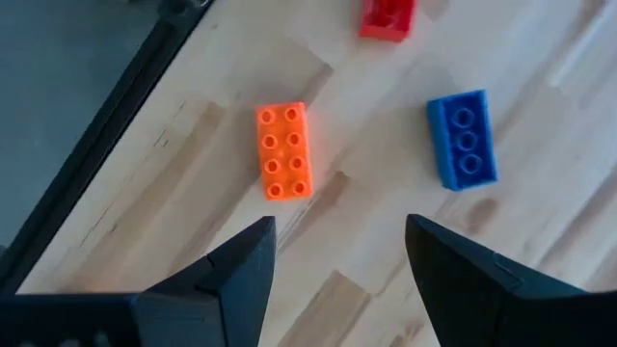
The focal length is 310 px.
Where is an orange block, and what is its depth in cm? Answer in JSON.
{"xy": [284, 150], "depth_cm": 20.7}
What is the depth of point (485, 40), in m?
0.225
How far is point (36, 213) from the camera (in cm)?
22.1
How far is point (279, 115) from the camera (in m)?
0.205
